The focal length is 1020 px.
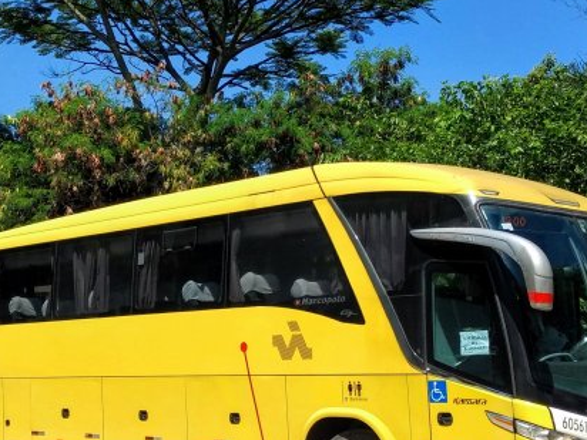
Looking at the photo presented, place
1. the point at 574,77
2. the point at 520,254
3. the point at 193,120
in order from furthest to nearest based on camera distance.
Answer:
the point at 193,120, the point at 574,77, the point at 520,254

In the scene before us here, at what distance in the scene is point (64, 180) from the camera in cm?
2320

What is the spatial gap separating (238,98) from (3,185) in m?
6.97

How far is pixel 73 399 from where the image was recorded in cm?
1217

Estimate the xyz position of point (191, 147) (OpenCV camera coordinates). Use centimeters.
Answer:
(-241, -172, 2404)

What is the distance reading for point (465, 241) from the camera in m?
8.40

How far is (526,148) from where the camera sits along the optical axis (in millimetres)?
14735

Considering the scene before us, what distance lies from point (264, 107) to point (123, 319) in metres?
13.9

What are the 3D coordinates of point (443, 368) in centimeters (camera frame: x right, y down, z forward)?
(127, 125, 858)

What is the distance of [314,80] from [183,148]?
420 cm

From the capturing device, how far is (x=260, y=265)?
33.2 ft

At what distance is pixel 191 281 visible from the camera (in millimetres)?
10820

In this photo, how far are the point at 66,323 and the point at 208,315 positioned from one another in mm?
2549

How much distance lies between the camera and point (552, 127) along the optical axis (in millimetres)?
14435

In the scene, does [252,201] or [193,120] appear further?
[193,120]

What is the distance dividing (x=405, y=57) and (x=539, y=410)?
19.4m

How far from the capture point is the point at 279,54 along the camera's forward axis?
30.4 metres

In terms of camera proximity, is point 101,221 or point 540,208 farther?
point 101,221

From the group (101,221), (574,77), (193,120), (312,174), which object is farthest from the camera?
(193,120)

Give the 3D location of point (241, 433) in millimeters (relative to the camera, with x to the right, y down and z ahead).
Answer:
(-524, 2152, 10205)

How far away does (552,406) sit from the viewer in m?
8.04

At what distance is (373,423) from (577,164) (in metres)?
7.10
